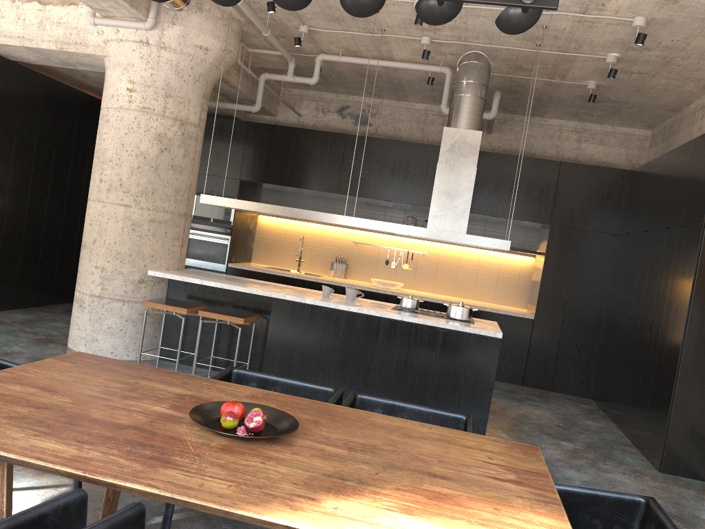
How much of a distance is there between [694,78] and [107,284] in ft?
21.1

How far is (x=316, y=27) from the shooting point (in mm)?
6674

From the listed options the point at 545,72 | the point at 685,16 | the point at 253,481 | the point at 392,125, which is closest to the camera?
the point at 253,481

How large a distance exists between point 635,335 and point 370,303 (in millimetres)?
2904

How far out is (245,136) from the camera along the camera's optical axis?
8793 mm

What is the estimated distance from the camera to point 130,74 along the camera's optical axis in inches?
239

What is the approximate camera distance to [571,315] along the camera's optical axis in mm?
8026

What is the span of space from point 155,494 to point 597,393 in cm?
710

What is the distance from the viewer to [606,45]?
231 inches

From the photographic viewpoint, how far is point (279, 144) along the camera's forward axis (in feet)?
28.6

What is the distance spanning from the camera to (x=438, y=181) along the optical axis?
5.88 metres

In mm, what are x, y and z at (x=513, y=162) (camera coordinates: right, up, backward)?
(2151, 1362, -8134)

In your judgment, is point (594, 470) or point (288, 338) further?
point (288, 338)

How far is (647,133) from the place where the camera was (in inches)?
346

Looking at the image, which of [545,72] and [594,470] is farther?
[545,72]

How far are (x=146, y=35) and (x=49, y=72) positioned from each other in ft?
10.5

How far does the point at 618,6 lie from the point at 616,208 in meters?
3.46

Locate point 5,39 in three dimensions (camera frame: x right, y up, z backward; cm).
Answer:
(-362, 235, -637)

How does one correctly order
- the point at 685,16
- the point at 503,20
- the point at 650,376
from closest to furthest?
1. the point at 503,20
2. the point at 685,16
3. the point at 650,376

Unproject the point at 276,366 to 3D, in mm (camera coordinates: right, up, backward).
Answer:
(-733, -979, -5886)

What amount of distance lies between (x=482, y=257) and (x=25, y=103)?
6.48 m

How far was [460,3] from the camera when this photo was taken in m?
2.40
